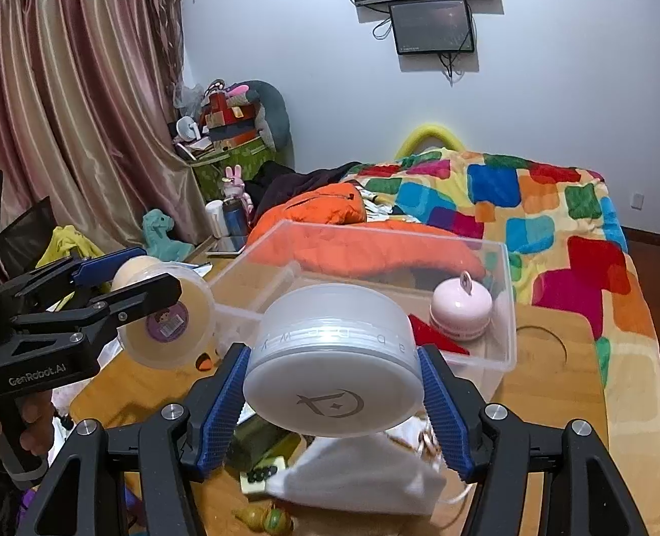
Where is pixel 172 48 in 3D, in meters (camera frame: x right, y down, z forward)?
(-1.104, -1.541, 1.577)

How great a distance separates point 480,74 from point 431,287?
1483 millimetres

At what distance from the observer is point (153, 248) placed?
171.1cm

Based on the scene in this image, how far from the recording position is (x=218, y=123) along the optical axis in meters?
1.617

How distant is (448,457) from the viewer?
2.81 inches

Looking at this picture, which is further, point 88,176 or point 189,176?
point 189,176

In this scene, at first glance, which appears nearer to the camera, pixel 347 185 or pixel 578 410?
pixel 578 410

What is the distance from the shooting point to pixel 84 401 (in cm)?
25.5

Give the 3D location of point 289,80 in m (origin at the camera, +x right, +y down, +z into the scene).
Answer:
(-0.247, -1.153, 1.664)

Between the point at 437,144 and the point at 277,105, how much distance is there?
0.977 meters

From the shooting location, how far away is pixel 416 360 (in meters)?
0.101

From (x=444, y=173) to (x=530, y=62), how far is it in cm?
101.4

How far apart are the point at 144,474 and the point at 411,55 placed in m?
1.775

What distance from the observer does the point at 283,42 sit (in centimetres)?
151.7

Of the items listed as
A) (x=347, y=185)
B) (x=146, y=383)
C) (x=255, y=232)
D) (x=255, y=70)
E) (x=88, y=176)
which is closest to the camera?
(x=146, y=383)

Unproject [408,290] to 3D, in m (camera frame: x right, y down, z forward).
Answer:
(0.088, 0.025, 0.347)

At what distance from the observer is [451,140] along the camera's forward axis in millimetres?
1494

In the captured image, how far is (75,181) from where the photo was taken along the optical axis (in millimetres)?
1285

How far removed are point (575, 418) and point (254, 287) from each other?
34.2cm

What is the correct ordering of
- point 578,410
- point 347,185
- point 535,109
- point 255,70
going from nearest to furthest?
1. point 578,410
2. point 347,185
3. point 535,109
4. point 255,70

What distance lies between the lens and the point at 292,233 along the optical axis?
1.237 ft

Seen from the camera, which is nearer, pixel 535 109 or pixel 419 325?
pixel 419 325

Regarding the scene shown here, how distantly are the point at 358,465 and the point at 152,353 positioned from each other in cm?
13.3
